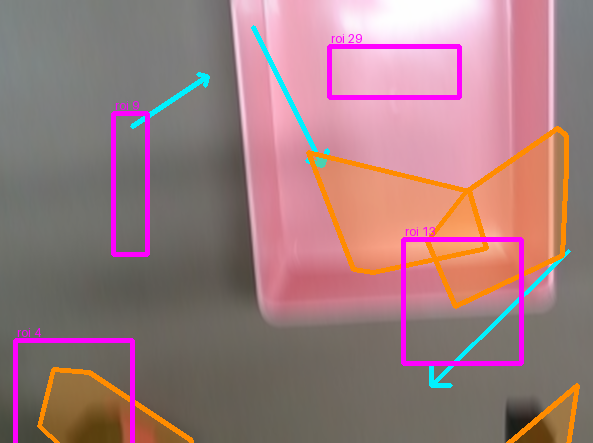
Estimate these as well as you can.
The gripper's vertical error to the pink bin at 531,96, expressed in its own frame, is 9 centimetres up.
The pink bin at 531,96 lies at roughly 54 centimetres from the camera.
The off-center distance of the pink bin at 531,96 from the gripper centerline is 16 centimetres to the right.
